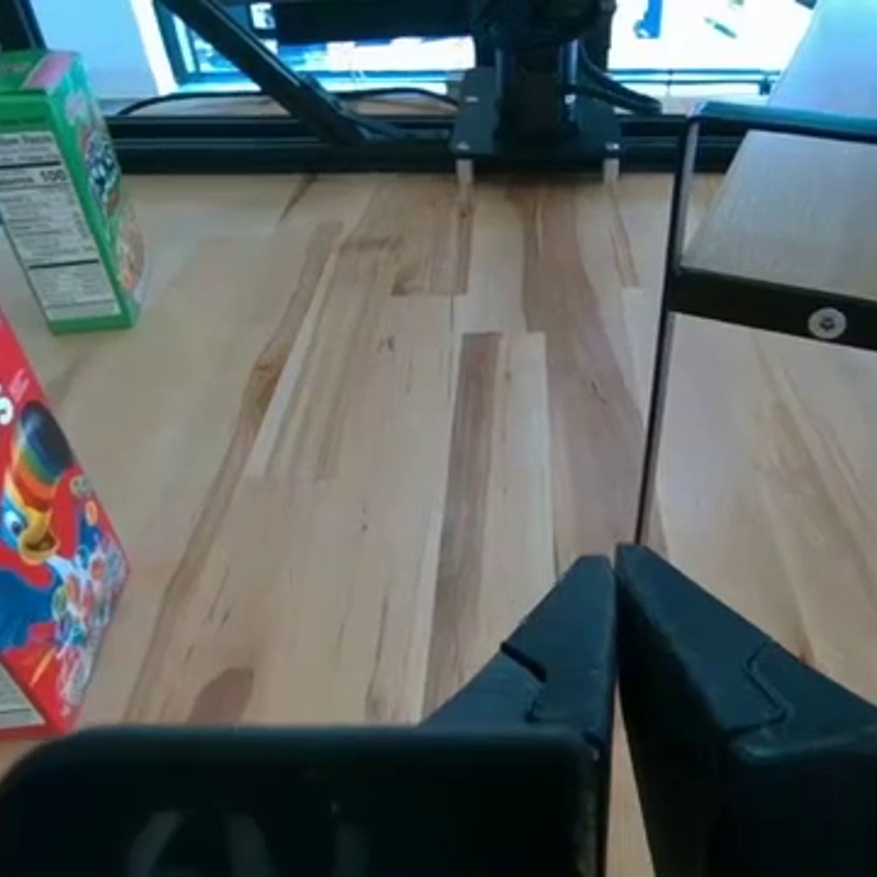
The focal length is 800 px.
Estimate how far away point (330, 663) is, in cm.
26.6
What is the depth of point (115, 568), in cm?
28.4
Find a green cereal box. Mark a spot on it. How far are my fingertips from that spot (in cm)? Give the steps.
Where the fingertips would meet: pixel (617, 576), depth ≈ 10.9 cm
Green cereal box: pixel (25, 108), depth ≈ 34.8 cm
Ahead = object depth − fingertip depth = 34.8 − 10.9 = 23.9 cm
Right of the fingertips ≈ -23.9 cm
Down from the fingertips ≈ -16.6 cm
Total distance = √(ahead² + right² + down²) = √(23.9² + (-23.9)² + (-16.6)²) = 37.7 cm
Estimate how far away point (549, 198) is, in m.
0.556
